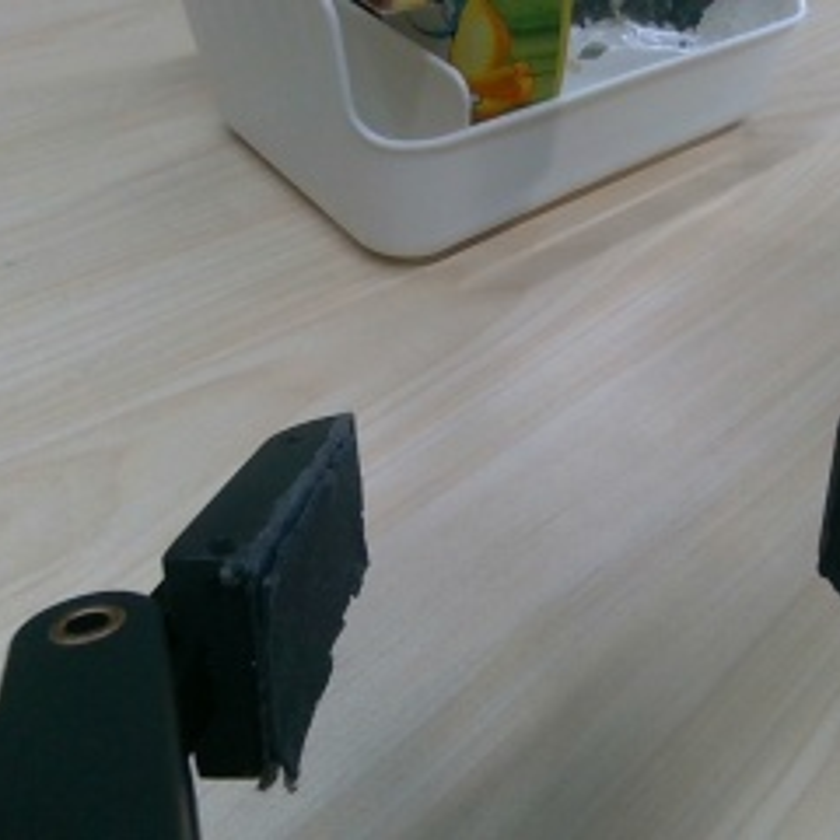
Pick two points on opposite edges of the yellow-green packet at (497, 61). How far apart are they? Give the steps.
Physical size ≈ 3.5 cm
Endpoints: (449, 61), (565, 61)
Apparent size = 565 − 449 = 116 px
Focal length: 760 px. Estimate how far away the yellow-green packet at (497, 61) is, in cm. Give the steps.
Distance = focal length × physical size / apparent size = 760 × 3.5 / 116 = 22.9 cm
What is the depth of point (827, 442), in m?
0.232
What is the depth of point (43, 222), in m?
0.257
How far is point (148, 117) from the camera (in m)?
0.303
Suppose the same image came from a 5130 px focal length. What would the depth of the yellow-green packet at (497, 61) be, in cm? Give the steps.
Distance = focal length × physical size / apparent size = 5130 × 3.5 / 116 = 154.8 cm
